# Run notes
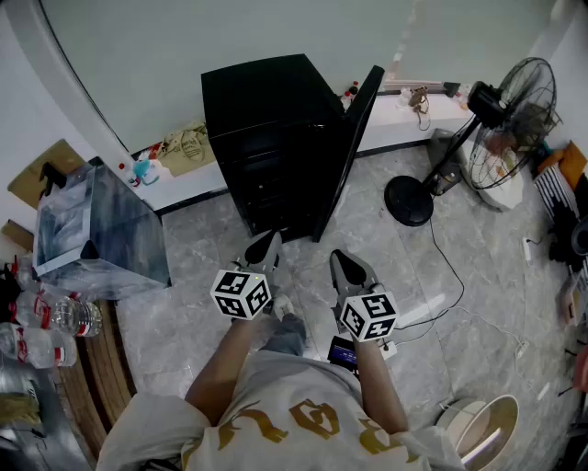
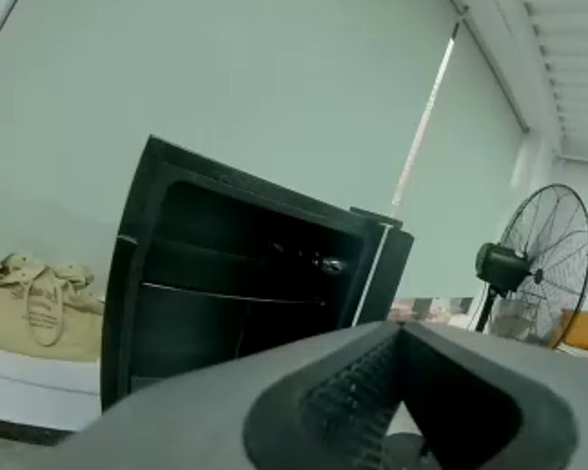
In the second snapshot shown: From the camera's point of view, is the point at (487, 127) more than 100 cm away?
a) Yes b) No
a) Yes
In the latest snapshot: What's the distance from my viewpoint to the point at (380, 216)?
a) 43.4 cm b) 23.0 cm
a) 43.4 cm
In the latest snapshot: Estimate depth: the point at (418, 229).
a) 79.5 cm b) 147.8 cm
b) 147.8 cm
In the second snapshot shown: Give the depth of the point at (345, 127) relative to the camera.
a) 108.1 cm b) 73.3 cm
a) 108.1 cm
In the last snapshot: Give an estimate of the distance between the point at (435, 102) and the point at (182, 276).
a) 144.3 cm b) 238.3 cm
a) 144.3 cm
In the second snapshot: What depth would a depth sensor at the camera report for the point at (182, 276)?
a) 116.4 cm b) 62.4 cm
b) 62.4 cm
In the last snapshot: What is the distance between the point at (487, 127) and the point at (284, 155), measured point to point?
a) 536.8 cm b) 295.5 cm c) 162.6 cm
c) 162.6 cm
